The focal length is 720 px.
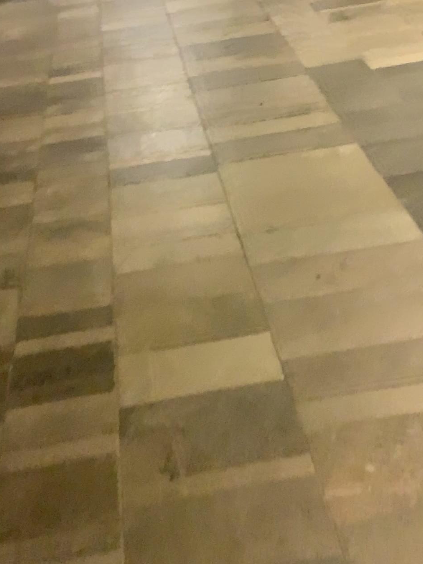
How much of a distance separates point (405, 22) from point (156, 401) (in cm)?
311

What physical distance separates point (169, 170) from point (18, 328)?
1033 mm

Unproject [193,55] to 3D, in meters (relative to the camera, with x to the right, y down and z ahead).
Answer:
(-0.10, -1.27, 4.00)

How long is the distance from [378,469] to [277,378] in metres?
0.38

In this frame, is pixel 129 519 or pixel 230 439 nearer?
pixel 129 519

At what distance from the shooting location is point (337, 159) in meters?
2.88

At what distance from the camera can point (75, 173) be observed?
301 cm

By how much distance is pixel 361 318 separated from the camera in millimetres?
2109

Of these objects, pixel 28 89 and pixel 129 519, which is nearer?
pixel 129 519

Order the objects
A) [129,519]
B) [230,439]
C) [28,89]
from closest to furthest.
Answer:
[129,519] → [230,439] → [28,89]

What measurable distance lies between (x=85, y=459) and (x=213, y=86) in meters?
2.34

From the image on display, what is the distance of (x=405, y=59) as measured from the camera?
3.65 meters

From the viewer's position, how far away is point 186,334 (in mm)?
2122

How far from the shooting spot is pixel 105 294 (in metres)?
2.32

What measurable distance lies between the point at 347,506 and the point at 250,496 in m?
0.22

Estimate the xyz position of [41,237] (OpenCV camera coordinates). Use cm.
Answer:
(-62, -16, 263)

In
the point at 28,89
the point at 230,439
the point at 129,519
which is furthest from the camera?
the point at 28,89

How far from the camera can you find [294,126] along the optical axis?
317 centimetres

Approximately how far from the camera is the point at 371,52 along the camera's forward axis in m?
3.78

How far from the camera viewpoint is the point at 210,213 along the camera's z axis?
8.70ft

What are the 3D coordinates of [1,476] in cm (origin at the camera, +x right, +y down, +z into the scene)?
(-51, 47, 177)

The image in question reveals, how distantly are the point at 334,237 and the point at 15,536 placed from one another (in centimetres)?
139
